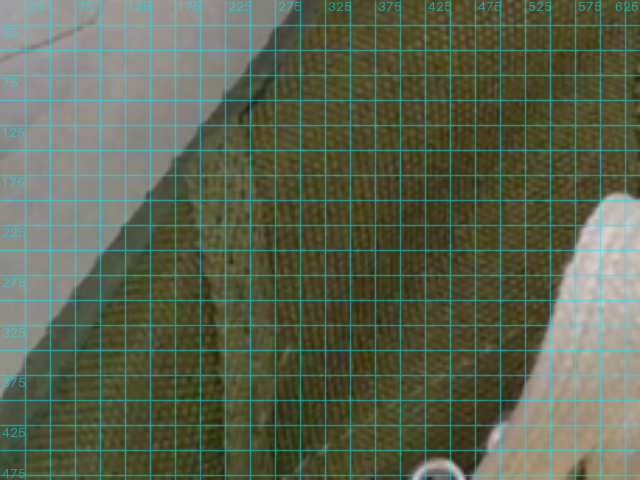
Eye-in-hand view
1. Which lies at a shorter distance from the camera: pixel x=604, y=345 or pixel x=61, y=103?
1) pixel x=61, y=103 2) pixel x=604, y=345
2) pixel x=604, y=345
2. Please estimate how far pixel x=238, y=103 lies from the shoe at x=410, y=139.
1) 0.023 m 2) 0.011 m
1) 0.023 m
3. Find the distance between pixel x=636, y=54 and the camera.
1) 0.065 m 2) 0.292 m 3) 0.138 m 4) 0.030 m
3) 0.138 m
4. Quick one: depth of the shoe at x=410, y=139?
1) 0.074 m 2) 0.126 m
2) 0.126 m
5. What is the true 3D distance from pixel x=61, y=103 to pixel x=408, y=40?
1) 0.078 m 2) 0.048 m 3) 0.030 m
2) 0.048 m
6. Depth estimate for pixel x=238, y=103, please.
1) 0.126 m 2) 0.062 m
1) 0.126 m
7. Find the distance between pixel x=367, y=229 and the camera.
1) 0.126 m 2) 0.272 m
1) 0.126 m
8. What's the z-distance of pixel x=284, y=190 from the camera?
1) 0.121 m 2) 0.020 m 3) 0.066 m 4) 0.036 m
1) 0.121 m
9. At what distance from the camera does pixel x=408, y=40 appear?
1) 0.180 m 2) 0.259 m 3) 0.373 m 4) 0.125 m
4) 0.125 m
